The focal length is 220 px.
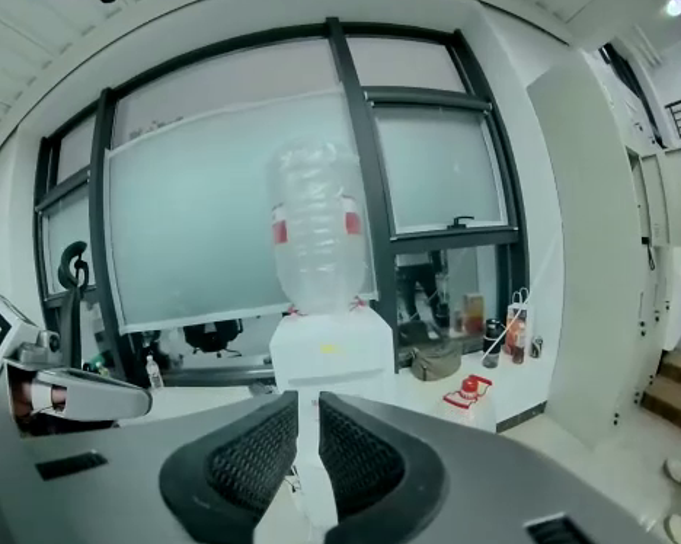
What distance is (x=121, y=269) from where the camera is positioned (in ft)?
3.21

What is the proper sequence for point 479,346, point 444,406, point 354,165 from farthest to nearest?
point 479,346
point 444,406
point 354,165

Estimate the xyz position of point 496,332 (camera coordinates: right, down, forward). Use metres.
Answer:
(0.793, 0.289, 0.990)

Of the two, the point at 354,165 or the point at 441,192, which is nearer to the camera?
the point at 354,165

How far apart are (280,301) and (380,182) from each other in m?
0.81

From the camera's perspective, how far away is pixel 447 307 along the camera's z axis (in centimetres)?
144.6

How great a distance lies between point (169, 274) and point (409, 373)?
1465 millimetres

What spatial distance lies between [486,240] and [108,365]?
102.79 inches

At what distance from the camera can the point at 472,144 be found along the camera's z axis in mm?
1208

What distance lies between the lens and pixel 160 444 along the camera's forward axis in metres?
0.04

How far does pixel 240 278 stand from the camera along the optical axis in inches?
42.97

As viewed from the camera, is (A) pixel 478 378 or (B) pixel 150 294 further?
(B) pixel 150 294

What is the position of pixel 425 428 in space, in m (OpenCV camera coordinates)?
(0.032, 0.054, 0.066)

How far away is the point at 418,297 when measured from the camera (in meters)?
1.38

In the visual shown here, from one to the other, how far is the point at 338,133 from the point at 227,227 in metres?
0.80

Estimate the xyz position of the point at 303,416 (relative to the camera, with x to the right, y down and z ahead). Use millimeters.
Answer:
(-92, 401, 530)

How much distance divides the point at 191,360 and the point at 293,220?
1.22 m

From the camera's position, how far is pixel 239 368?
45.17 inches

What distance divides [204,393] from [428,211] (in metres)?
1.61

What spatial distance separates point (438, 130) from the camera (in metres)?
1.18

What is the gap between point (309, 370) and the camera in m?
0.50

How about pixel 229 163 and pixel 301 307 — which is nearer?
pixel 301 307

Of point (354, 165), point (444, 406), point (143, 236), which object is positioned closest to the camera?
point (354, 165)
